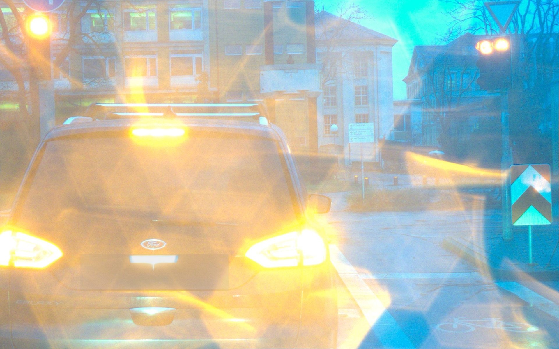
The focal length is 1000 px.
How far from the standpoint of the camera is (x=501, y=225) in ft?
40.8

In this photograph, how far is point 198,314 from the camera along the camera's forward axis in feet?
15.4

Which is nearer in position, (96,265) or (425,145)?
(96,265)

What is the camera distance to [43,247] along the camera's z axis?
4.72m

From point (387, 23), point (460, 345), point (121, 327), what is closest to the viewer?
point (121, 327)

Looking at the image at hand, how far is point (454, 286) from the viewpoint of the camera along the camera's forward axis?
12499mm

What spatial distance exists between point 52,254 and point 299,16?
74.5 meters

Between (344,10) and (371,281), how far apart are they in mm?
4977

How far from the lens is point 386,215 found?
1267 cm

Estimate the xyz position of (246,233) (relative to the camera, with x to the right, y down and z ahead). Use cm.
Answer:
(-15, 29, 469)

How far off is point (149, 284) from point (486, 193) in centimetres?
848

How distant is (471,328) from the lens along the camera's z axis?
12426 mm

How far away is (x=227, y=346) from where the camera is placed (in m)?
4.69

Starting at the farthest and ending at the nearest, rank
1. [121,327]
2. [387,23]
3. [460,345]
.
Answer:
[387,23]
[460,345]
[121,327]

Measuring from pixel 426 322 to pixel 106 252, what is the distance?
8391 mm

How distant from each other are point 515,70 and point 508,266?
2.43m

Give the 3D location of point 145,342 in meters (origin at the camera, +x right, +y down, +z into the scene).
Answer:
(-0.62, 0.80, 4.68)

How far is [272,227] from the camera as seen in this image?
15.6 ft

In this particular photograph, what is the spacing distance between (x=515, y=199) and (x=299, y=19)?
66846mm

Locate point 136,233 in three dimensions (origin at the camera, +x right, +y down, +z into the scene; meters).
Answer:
(-0.67, 0.29, 4.73)

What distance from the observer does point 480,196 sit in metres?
12.6

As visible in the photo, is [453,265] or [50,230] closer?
[50,230]

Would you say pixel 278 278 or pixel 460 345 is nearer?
pixel 278 278
